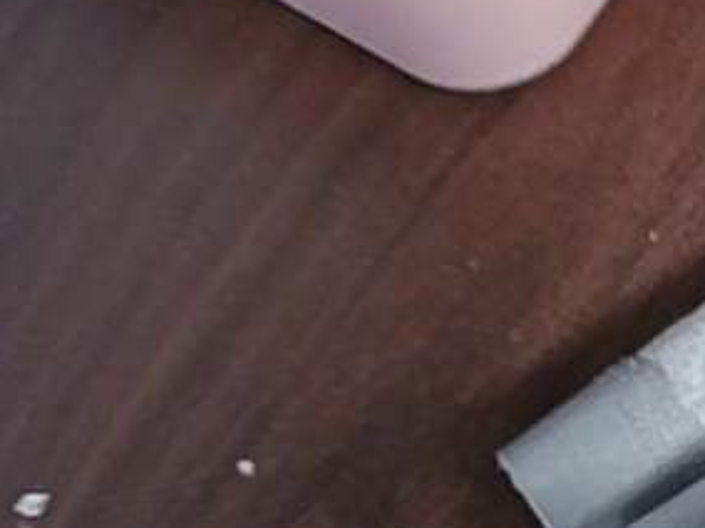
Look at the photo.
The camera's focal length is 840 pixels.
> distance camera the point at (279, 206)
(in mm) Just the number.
176
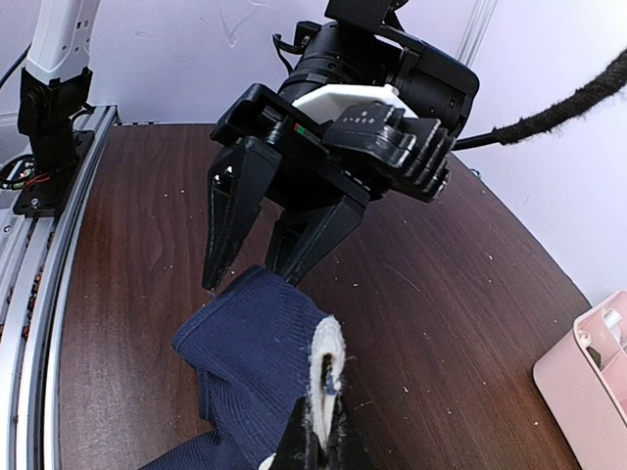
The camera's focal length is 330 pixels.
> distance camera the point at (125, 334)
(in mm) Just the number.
236
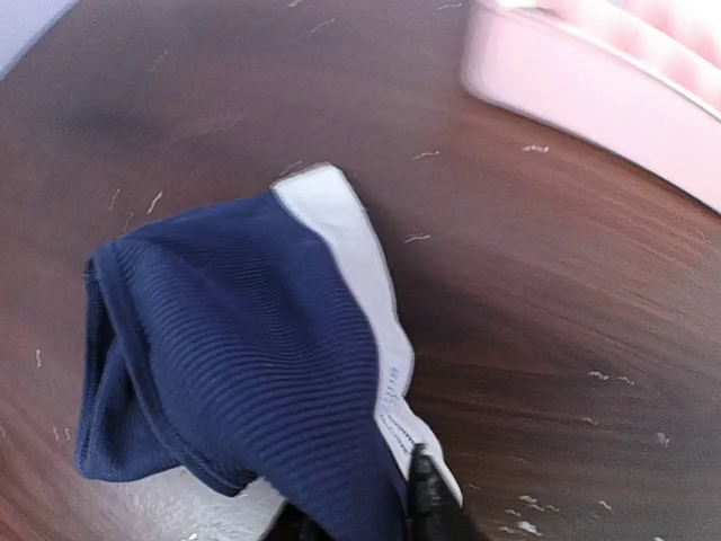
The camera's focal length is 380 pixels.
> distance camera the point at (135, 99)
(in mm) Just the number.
244
